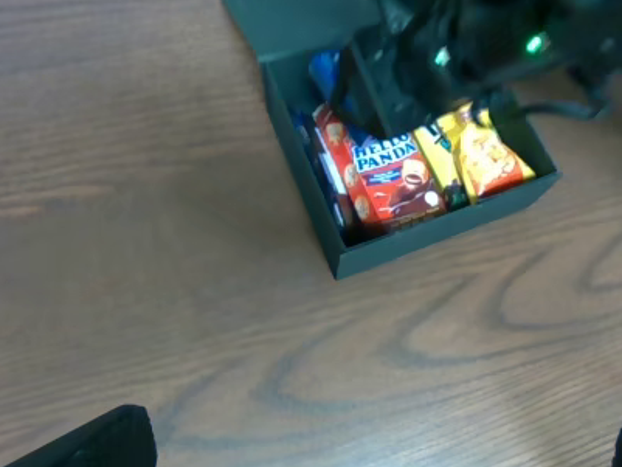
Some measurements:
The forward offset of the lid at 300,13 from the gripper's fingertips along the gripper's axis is 43.0 cm.
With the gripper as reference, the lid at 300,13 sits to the left.
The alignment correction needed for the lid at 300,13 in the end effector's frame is 7.3 cm left and 6.9 cm up.
